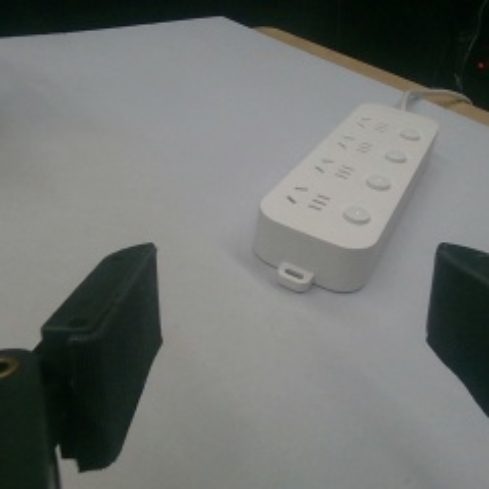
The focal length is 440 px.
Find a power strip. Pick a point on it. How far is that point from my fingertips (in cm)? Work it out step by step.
Where the fingertips would meet: pixel (280, 270), depth ≈ 11.2 cm
Power strip: pixel (331, 208), depth ≈ 24.4 cm
Ahead = object depth - fingertip depth = 24.4 - 11.2 = 13.2 cm
Right of the fingertips ≈ 3.8 cm
Down from the fingertips ≈ -2.6 cm
Total distance = sqrt(ahead^2 + right^2 + down^2) = sqrt(13.2^2 + 3.8^2 + (-2.6)^2) = 14.0 cm
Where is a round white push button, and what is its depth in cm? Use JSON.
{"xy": [394, 155], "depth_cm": 30.0}
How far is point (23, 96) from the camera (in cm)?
39.6
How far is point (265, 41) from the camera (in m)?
0.610
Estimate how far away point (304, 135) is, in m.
0.388
